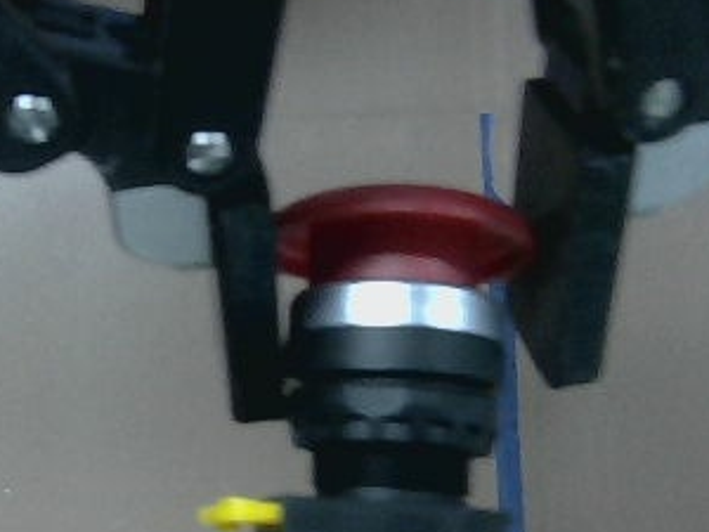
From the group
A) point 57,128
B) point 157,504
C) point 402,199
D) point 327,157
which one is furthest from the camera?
point 327,157

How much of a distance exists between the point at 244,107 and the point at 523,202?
59 millimetres

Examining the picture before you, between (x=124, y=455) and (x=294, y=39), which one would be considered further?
(x=294, y=39)

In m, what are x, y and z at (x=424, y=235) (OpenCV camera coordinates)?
(0.010, -0.004, 0.158)

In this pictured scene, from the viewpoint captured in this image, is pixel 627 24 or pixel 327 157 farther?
pixel 327 157

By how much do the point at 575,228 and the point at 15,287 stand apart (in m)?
0.340

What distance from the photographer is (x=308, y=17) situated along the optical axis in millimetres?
479

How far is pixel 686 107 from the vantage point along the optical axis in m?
0.146

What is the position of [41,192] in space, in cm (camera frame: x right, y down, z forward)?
(-13.2, -3.2, 45.7)

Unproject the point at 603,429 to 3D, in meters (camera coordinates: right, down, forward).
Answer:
(0.100, 0.067, 0.458)

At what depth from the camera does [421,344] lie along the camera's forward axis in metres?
0.154

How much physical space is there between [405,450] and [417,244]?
2.9cm

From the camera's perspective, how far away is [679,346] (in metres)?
0.466

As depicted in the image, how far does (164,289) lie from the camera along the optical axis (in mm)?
454

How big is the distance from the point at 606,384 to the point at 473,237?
31.7 centimetres

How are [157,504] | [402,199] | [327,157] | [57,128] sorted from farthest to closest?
1. [327,157]
2. [157,504]
3. [402,199]
4. [57,128]

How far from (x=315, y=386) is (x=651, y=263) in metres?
0.338

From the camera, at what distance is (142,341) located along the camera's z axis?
450 millimetres

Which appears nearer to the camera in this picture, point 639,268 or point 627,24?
point 627,24

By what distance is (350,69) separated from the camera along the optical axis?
476mm

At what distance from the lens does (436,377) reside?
15.5 centimetres

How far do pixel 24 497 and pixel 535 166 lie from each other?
32.9 centimetres

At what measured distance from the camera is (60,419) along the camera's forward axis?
44.2cm
